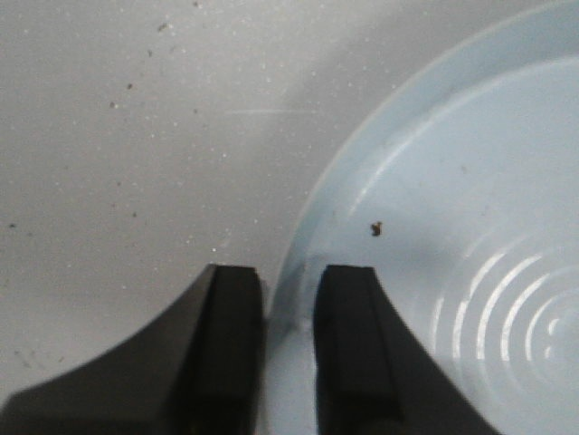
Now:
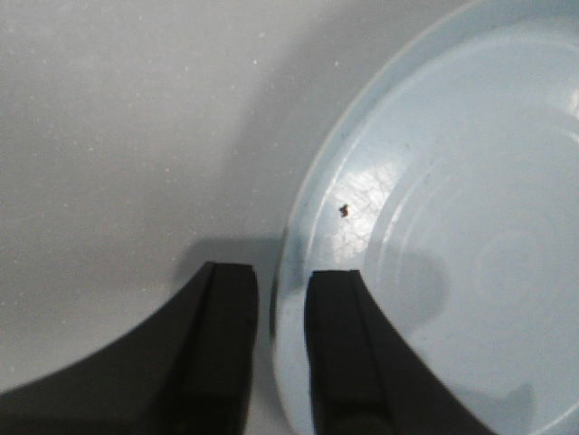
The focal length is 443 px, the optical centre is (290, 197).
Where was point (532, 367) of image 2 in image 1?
out of view
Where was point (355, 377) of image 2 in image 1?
on the gripper
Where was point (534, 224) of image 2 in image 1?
out of view
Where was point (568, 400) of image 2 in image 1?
out of view
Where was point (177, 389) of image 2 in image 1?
on the gripper
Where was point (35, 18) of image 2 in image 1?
out of view
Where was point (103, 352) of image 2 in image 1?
on the gripper
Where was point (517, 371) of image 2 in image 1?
out of view
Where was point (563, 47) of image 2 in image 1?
out of view
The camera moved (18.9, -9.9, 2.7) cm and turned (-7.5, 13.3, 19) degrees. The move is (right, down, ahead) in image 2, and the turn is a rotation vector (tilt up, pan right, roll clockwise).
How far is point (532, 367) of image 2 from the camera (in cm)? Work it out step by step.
Match in image 1: out of view, so can't triangulate
Estimated depth ≈ 16.9 cm
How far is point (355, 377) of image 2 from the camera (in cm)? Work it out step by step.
Match in image 1: it moves with the camera, so can't triangulate
Estimated depth ≈ 7.6 cm
